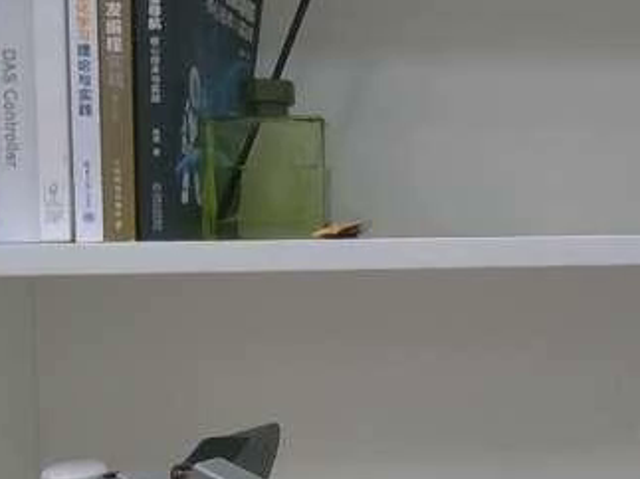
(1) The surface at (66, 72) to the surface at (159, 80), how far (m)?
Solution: 0.058 m.
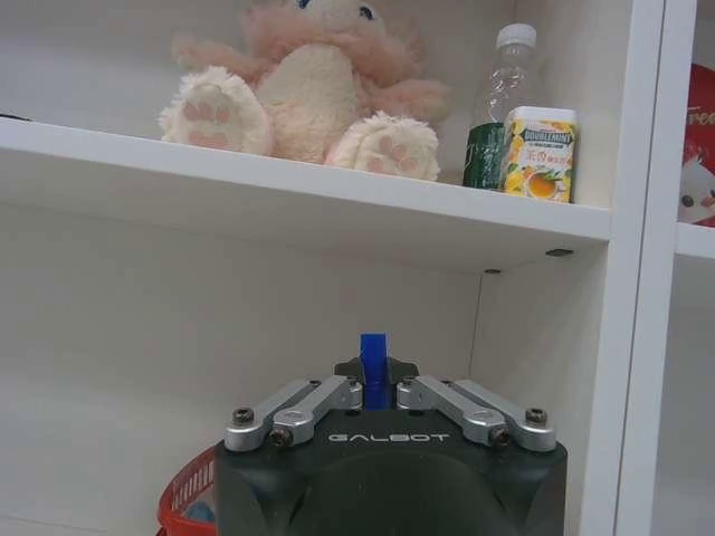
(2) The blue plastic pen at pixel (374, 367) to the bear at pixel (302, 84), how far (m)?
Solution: 0.271 m.
